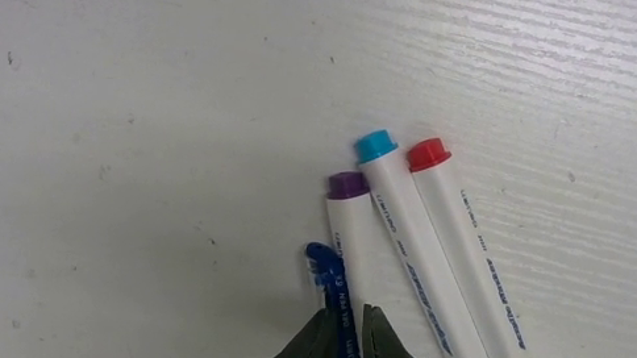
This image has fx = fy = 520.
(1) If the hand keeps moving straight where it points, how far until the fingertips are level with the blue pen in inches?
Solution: 0.8
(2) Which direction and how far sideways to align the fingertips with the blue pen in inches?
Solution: 0.3 to the left
